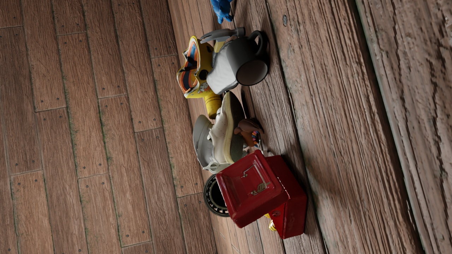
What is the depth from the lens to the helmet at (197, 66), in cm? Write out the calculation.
Opposite edges: (194, 35), (193, 98)
Real size across the view ≈ 24.6 cm
Size in pixels = √((194 - 193)² + (98 - 35)²) = 63 px
Focal length ≈ 320 px
Depth = focal length · real size / size in pixels = 320 · 24.6 / 63 = 125.0 cm
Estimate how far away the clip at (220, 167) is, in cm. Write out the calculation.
Opposite edges: (209, 171), (244, 150)
Real size across the view ≈ 13.9 cm
Size in pixels = √((244 - 209)² + (171 - 150)²) = 41 px
Depth = focal length · real size / size in pixels = 320 · 13.9 / 41 = 108.5 cm
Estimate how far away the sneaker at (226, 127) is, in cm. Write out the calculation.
Opposite edges: (227, 91), (226, 163)
Real size across the view ≈ 21.9 cm
Size in pixels = √((227 - 226)² + (163 - 91)²) = 72 px
Depth = focal length · real size / size in pixels = 320 · 21.9 / 72 = 97.3 cm
